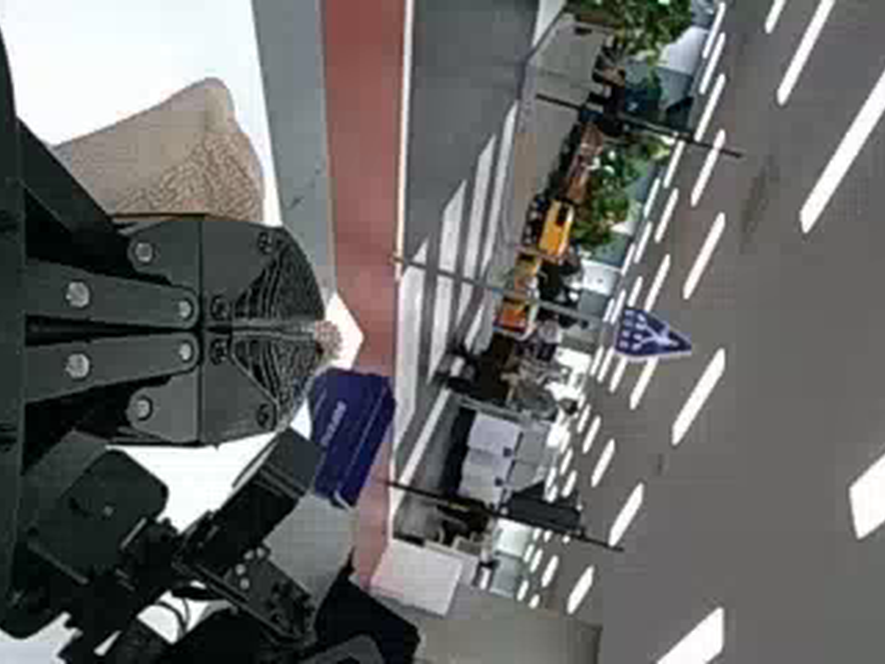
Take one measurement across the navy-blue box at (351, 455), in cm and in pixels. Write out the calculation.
Real size ~ 57.6 cm
Endpoints: (351, 369), (351, 504)
Size in pixels = 504 - 369 = 135 px
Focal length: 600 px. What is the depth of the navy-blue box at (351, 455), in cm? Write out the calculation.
Distance = focal length * real size / size in pixels = 600 * 57.6 / 135 = 256.0 cm
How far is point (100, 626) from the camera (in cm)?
32.5
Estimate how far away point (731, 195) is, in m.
7.043
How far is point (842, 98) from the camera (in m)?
4.439
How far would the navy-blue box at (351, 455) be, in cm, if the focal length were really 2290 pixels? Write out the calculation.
Distance = focal length * real size / size in pixels = 2290 * 57.6 / 135 = 977.1 cm
